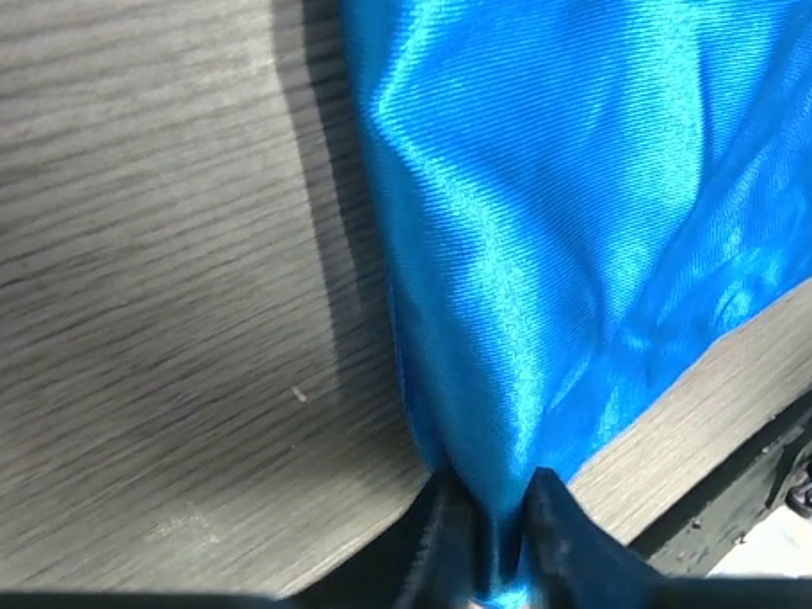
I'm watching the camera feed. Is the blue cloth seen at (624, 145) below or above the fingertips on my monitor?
Above.
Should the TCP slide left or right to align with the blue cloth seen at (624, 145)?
Right.
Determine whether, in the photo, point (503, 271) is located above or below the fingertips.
Above.
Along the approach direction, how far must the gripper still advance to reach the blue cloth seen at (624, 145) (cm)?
Approximately 3.3 cm.
